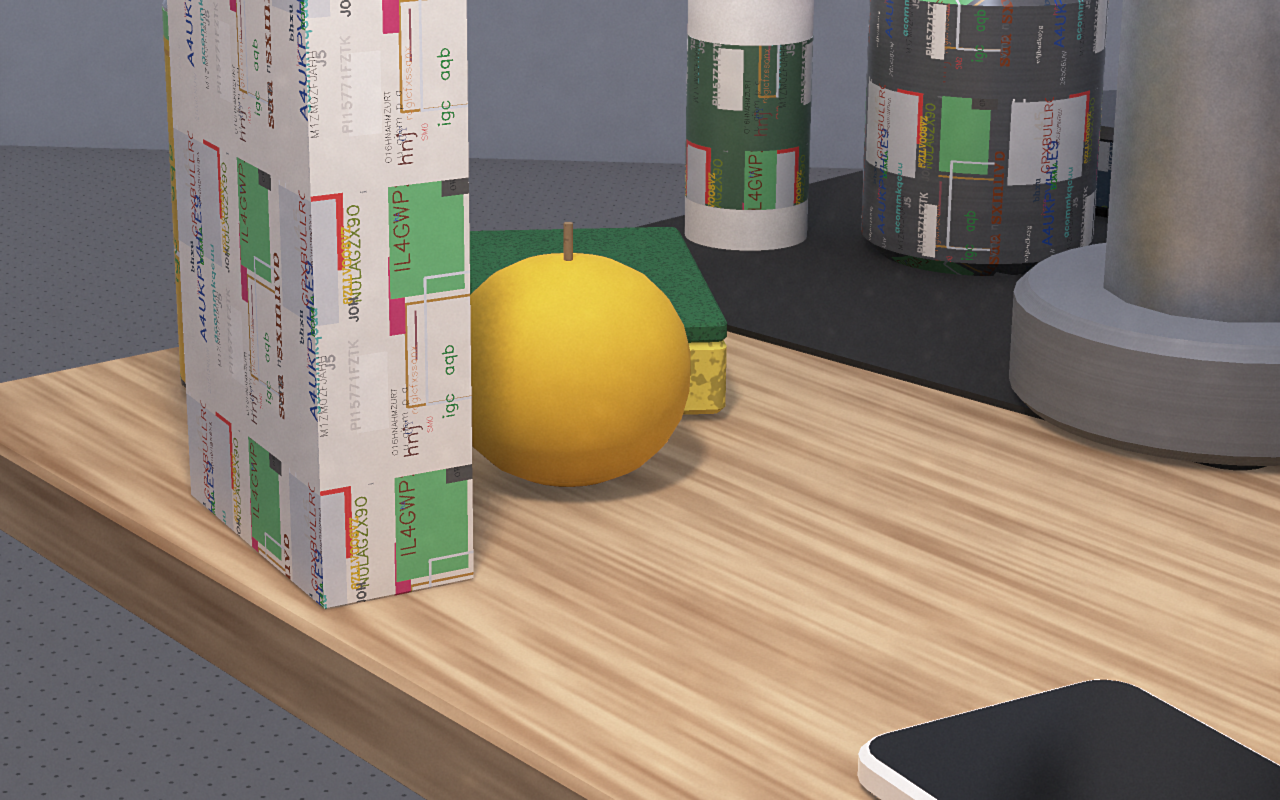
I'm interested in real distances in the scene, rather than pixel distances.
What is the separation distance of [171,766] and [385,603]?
1480 mm

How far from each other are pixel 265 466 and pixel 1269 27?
296mm

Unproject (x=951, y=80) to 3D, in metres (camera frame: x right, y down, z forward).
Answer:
(0.106, -0.109, 0.879)

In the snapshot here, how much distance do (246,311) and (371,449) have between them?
5.2cm

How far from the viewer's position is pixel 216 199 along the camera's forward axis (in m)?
0.64

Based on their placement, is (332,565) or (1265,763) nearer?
(1265,763)

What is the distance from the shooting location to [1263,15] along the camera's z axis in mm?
701

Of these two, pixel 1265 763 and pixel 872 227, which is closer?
pixel 1265 763

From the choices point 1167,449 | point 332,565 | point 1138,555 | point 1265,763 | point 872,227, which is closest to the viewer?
point 1265,763

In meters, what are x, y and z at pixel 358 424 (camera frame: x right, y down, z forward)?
(-0.067, 0.006, 0.611)

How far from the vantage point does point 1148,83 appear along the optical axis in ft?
2.38

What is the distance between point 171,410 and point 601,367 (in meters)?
0.16

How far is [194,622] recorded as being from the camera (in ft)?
2.16

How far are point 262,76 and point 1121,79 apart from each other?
0.26m

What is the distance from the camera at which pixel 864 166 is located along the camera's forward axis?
925 mm

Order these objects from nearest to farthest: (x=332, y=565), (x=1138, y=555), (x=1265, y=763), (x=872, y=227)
1. (x=1265, y=763)
2. (x=332, y=565)
3. (x=1138, y=555)
4. (x=872, y=227)

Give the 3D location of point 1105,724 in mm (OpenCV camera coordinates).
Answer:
(98, 69, 546)

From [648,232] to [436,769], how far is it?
303 mm

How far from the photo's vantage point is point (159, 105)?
4107 millimetres

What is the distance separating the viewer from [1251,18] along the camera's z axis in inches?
27.63

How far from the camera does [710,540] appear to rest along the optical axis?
2.190 feet

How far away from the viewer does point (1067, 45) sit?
87.9cm

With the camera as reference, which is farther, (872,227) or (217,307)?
(872,227)
